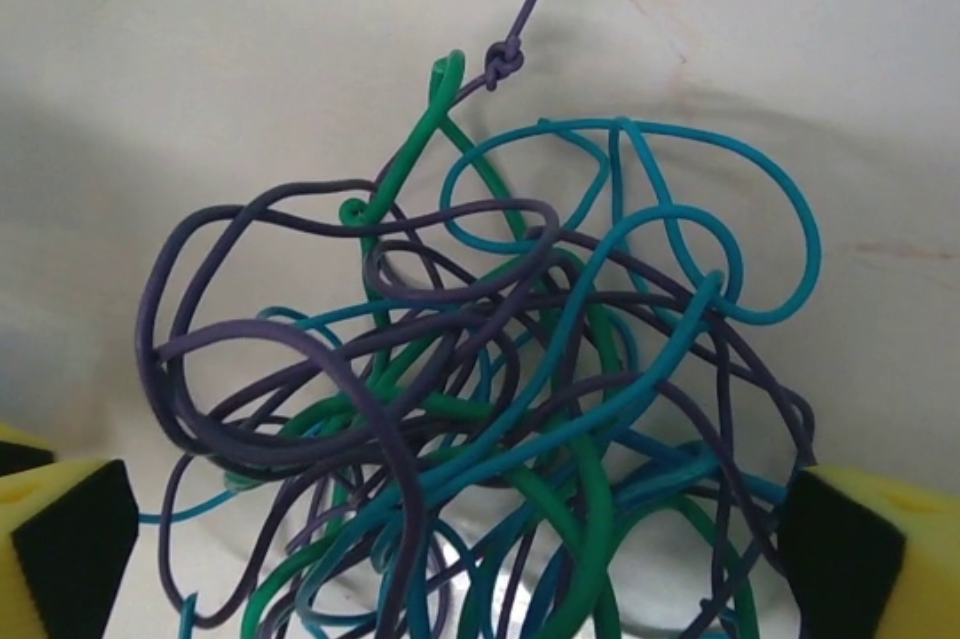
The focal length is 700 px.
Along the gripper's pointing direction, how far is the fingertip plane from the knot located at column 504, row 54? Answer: 7.7 centimetres
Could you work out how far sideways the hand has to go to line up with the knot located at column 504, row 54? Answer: 1.0 centimetres to the right
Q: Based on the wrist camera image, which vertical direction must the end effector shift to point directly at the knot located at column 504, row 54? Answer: Up
